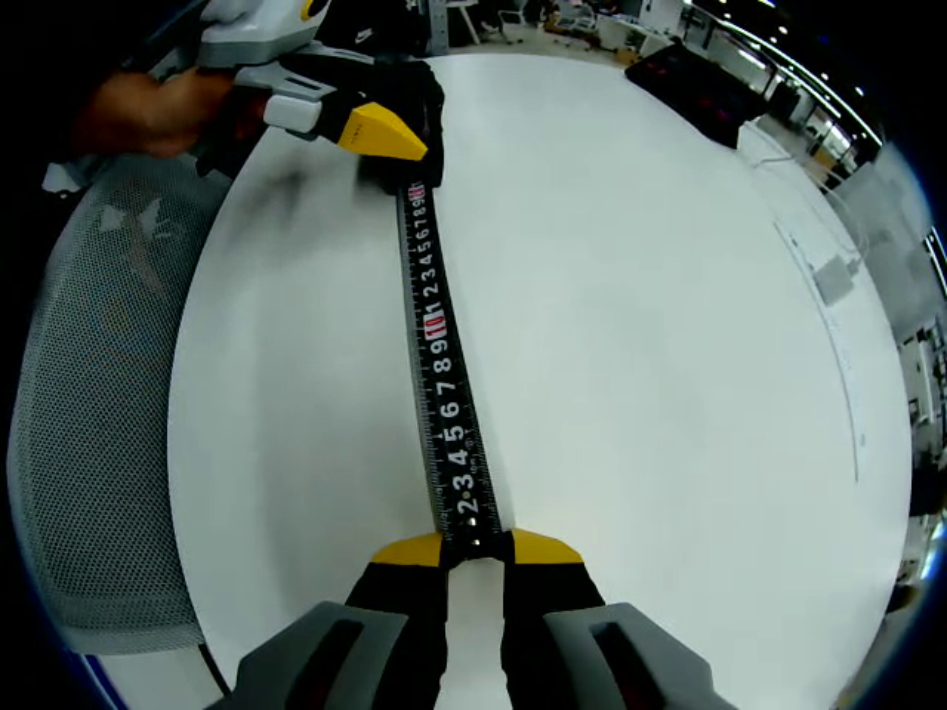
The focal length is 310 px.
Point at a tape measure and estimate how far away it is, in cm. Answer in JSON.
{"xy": [452, 443], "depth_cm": 11.4}
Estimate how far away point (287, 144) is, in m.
0.218
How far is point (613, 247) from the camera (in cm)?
16.5
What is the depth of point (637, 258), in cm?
16.3
